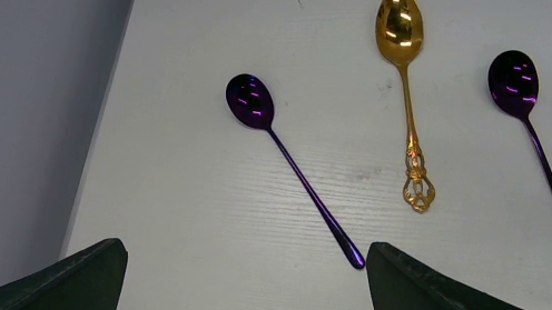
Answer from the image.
Q: Which way — right or left — should the gripper move to line up with the gold spoon at 397,27?
A: right
Q: Should the dark purple spoon at 249,99 go down or up in the frame in order to reach the gold spoon at 397,27?
A: up
Q: From the camera's view, does the gold spoon at 397,27 sit to the right or to the left of the dark purple spoon at 249,99?
A: right
Q: Does pushing the gripper 67 cm ahead make its fingertips overshoot the gold spoon at 397,27? (yes/no)
A: yes
